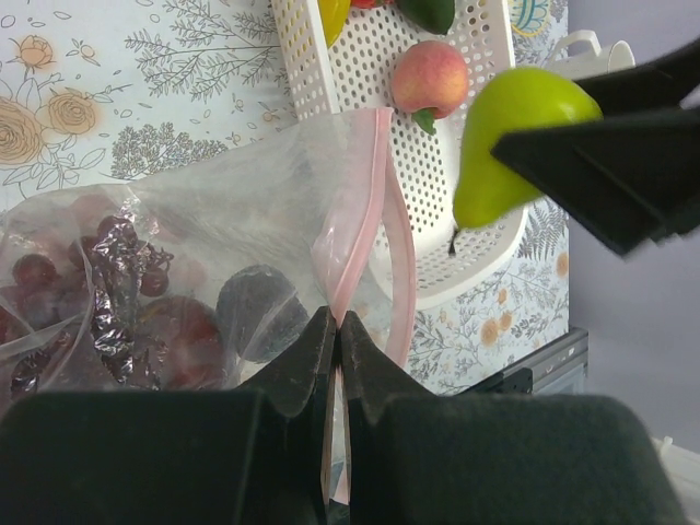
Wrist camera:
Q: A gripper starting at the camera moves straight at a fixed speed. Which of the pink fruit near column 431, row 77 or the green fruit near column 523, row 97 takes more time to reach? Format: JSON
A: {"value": "the pink fruit"}
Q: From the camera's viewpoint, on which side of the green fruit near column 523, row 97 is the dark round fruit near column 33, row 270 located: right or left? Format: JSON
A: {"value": "left"}
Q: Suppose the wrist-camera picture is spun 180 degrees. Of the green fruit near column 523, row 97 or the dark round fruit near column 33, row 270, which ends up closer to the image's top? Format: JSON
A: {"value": "the dark round fruit"}
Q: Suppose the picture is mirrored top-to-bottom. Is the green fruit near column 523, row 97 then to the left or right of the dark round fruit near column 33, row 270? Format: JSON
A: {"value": "right"}
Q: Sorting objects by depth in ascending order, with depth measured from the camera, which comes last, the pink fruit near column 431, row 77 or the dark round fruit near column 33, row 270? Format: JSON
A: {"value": "the pink fruit"}
